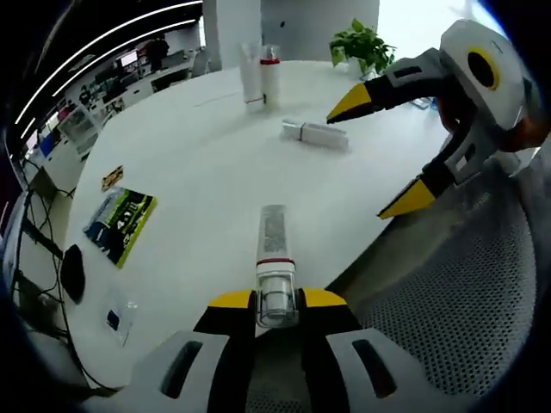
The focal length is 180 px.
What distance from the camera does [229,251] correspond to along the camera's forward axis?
18.4 cm

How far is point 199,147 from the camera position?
302 millimetres

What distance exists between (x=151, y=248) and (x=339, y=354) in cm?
22.5

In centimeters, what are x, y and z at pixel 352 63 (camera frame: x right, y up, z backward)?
(40.5, 78.8, -70.7)

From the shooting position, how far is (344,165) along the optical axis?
0.267m

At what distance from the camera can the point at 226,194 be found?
23.2cm

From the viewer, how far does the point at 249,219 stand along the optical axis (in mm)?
208

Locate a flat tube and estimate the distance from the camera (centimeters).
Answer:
(315,133), 28.2 centimeters

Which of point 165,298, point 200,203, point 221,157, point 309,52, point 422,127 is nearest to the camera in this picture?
point 165,298

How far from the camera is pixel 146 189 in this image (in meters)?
0.241

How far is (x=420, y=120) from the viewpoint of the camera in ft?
1.502

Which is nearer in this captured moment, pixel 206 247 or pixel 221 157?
pixel 206 247

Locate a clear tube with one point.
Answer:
(274,259)

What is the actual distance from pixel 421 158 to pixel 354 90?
30.8 centimetres

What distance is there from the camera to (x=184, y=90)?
0.605m

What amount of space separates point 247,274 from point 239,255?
2.2cm

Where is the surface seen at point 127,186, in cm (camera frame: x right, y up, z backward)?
(-27.5, 3.8, -24.8)

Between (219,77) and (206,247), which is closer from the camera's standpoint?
(206,247)

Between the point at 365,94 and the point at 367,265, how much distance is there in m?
0.170
